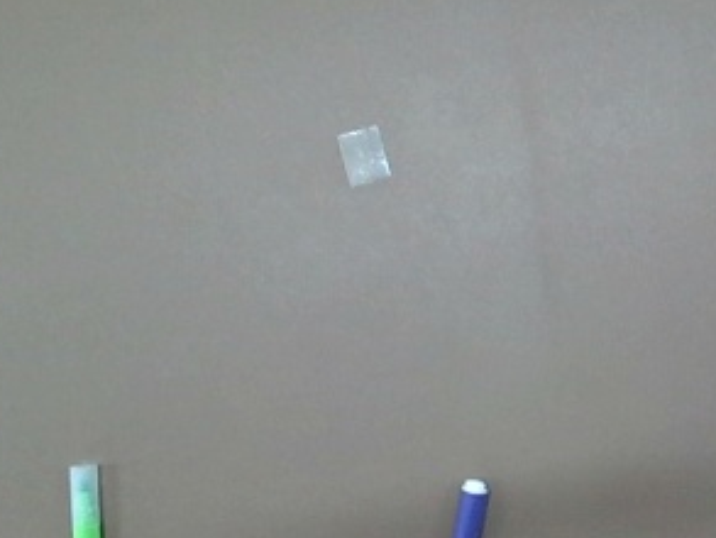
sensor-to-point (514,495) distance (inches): 20.6
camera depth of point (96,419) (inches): 22.2
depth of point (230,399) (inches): 21.7
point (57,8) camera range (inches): 22.3
